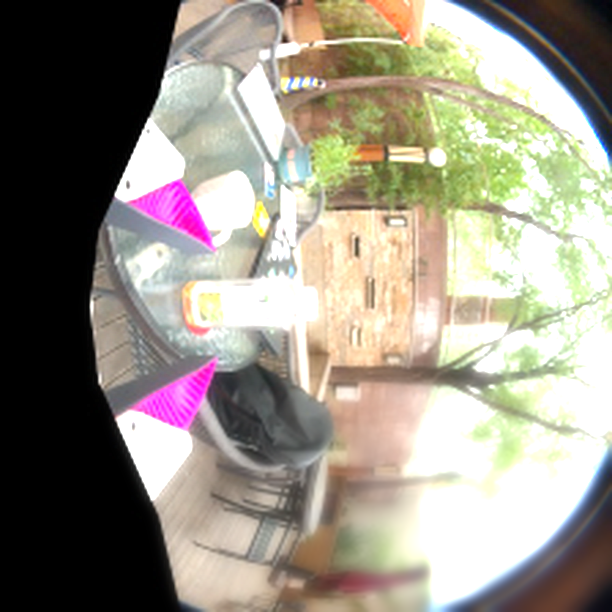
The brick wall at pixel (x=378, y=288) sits 3.77 metres from the camera.
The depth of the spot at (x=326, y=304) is 4.08 metres.
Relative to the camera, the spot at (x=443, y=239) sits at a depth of 3.20 metres.
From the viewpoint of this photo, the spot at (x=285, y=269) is 0.70 metres away.
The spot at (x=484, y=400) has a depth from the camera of 3.11 metres.
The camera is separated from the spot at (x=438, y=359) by 3.85 metres.
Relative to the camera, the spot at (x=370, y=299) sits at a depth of 3.87 metres.
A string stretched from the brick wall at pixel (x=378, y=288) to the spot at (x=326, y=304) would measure 0.93 metres.
